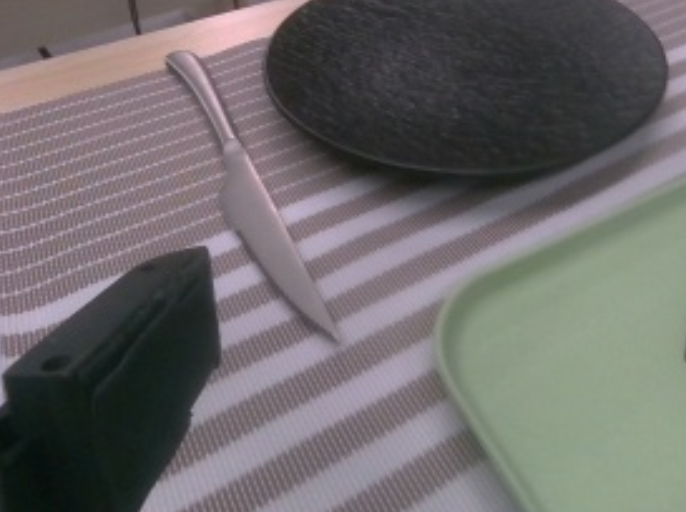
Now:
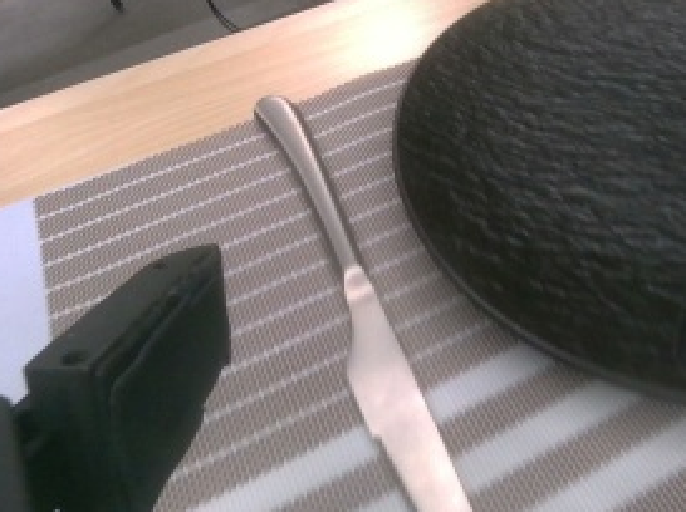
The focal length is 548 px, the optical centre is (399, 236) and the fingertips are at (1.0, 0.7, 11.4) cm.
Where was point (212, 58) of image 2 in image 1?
[135, 46]
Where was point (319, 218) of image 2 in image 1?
[210, 119]
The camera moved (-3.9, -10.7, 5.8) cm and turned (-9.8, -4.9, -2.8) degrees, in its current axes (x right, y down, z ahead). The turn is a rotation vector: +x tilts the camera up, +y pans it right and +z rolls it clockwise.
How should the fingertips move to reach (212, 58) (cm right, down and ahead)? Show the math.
Match in image 1: (135, 46)
Lens distortion: small
Corrected for the turn = (135, 46) rotated by (9.8, 4.9, 2.8) degrees = (185, -70)
Parallax in y = -70 - 58 = -128 px
Pixels from centre = -70 - 236 = -306 px
Depth = (focal length · move down - pixels from centre · move ahead) / parallax = (548 · (-10.7) - (-306) · 5.8) / (-128) = (-5863.6 - (-1774.8)) / (-128) = -4088.8 / (-128) = 31.9 cm
Right of the camera = (x - centre x) · depth / focal length = (212 - 399) · 31.9 / 548 = -10.9 cm
Down from the camera = (y - centre y) · depth / focal length = (58 - 236) · 31.9 / 548 = -10.4 cm
Offset = (right, down, depth) - fingertips = (-10.9, -10.4, 31.9) - (1.0, 0.7, 11.4) = (-11.9, -11.1, 20.5) cm
Between the fingers? no
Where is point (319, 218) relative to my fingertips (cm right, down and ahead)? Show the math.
Match in image 1: (210, 119)
Lens distortion: small
Corrected for the turn = (210, 119) rotated by (9.8, 4.9, 2.8) degrees = (261, 12)
Parallax in y = 12 - 218 = -206 px
Pixels from centre = 12 - 236 = -224 px
Depth = (focal length · move down - pixels from centre · move ahead) / parallax = (548 · (-10.7) - (-224) · 5.8) / (-206) = (-5863.6 - (-1299.2)) / (-206) = -4564.4 / (-206) = 22.2 cm
Right of the camera = (x - centre x) · depth / focal length = (319 - 399) · 22.2 / 548 = -3.2 cm
Down from the camera = (y - centre y) · depth / focal length = (218 - 236) · 22.2 / 548 = -0.7 cm
Offset = (right, down, depth) - fingertips = (-3.2, -0.7, 22.2) - (1.0, 0.7, 11.4) = (-4.2, -1.4, 10.8) cm
Between the fingers? no
